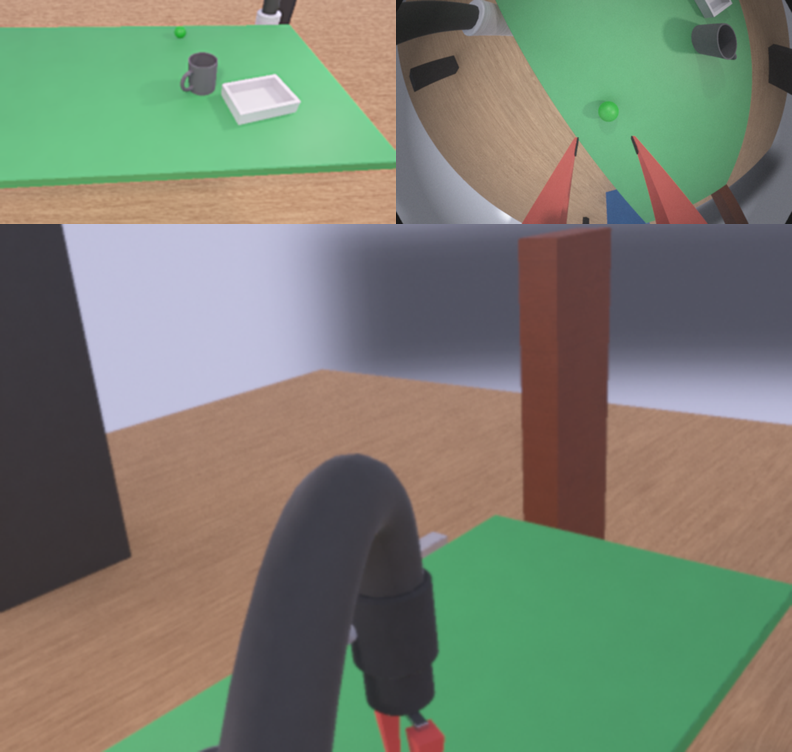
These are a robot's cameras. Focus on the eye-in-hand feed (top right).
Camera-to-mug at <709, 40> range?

About 158 mm from the camera.

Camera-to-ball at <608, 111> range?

About 244 mm from the camera.

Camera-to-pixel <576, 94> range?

About 271 mm from the camera.

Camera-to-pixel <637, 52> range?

About 231 mm from the camera.

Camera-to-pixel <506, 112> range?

About 1223 mm from the camera.

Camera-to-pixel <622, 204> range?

About 1483 mm from the camera.

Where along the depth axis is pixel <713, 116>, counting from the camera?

288 mm, roughly.

